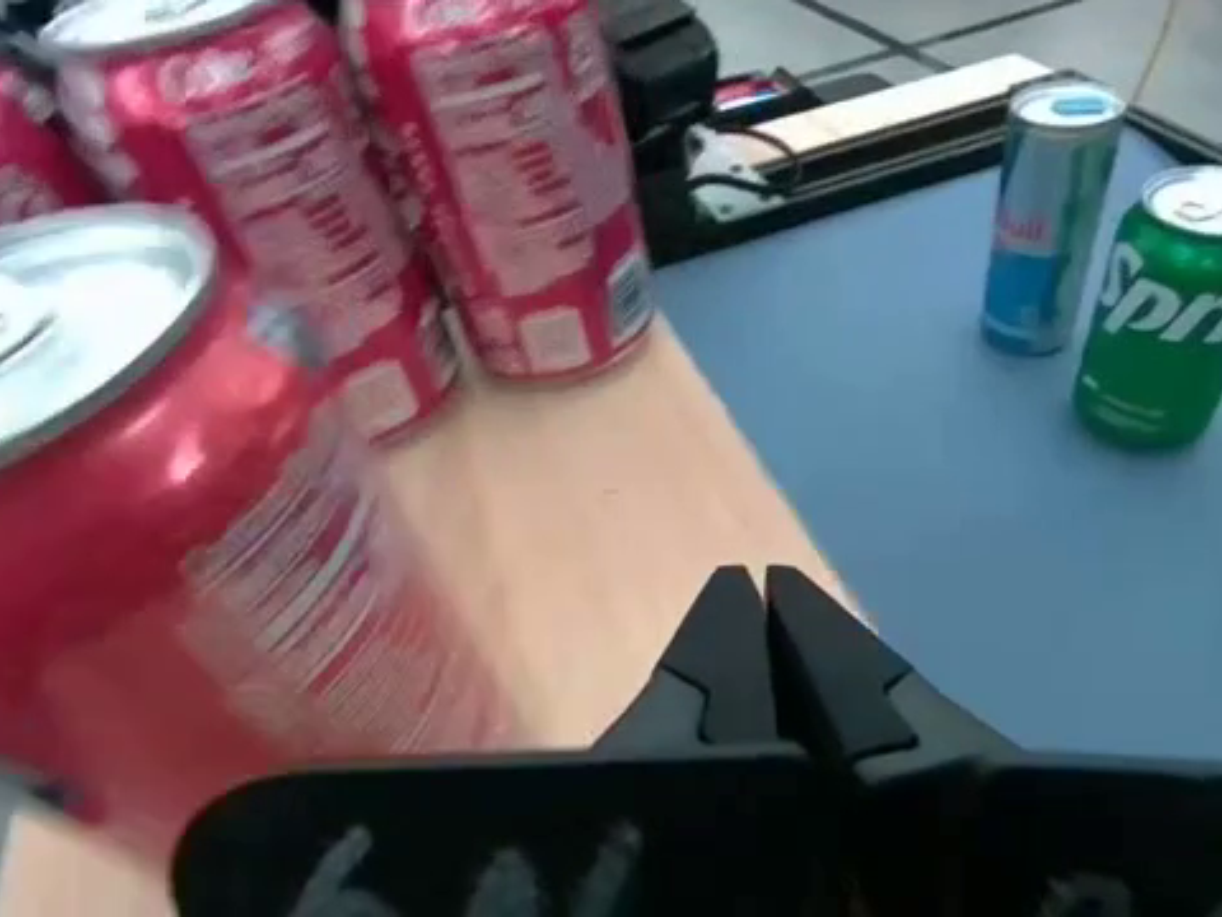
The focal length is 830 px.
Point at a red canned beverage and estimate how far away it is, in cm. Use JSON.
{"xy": [484, 72], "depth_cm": 19.2}
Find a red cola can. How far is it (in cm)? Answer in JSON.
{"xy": [156, 620], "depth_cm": 8.7}
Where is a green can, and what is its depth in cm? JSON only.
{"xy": [1202, 233], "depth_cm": 32.6}
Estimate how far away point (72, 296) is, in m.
0.093
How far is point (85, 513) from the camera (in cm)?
8.1
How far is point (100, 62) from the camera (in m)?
0.174
